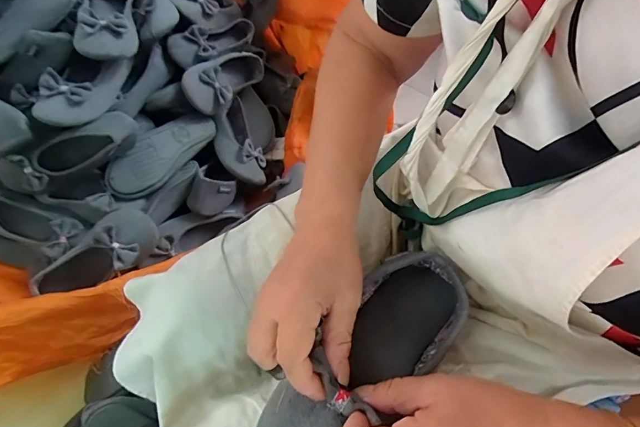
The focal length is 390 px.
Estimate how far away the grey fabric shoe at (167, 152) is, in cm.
77.5
